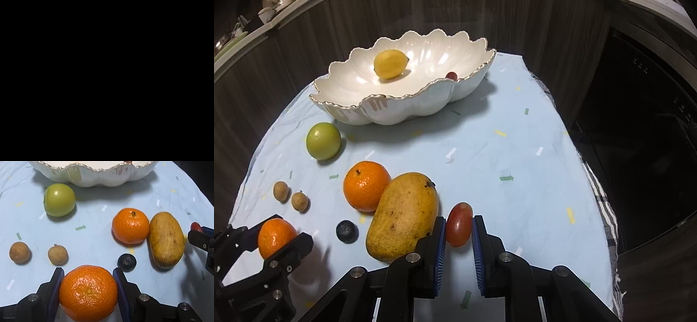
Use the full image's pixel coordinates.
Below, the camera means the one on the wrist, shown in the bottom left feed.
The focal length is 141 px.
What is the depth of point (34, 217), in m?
0.203
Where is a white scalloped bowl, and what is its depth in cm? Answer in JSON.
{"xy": [90, 175], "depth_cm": 18.1}
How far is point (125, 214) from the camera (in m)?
0.161
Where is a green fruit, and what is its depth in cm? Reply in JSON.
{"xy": [59, 199], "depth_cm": 17.6}
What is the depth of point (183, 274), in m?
0.146
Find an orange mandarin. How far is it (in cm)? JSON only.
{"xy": [88, 294], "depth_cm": 8.6}
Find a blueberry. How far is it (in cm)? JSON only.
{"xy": [126, 262], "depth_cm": 15.0}
